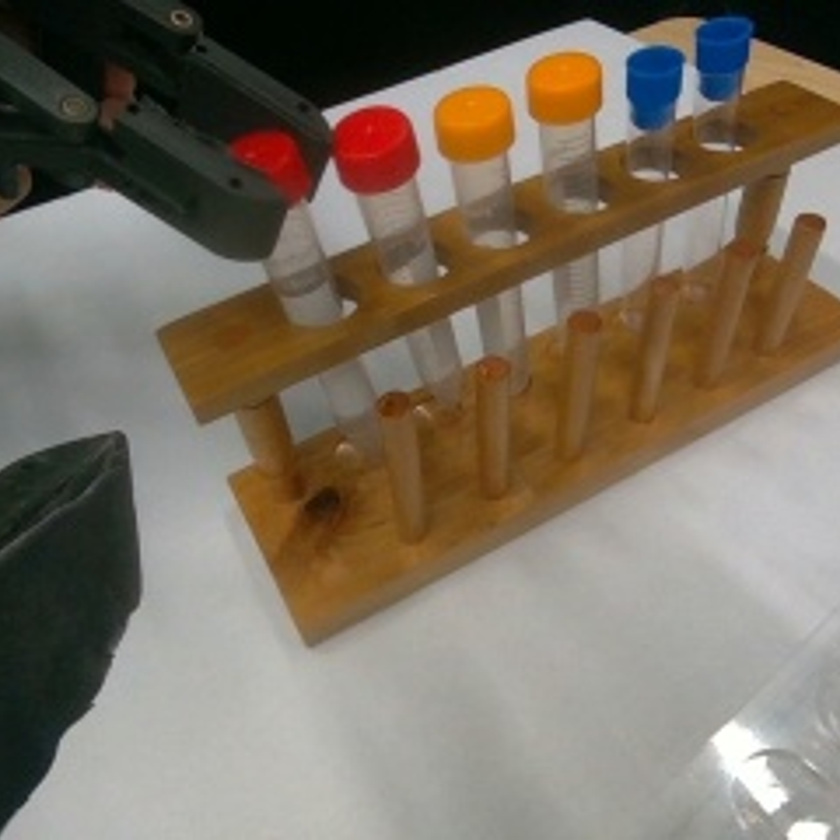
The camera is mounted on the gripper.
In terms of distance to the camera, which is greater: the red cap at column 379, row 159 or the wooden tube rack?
The wooden tube rack.
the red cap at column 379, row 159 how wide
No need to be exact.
Around 19 mm.
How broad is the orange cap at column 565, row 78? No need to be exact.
Around 19 mm.
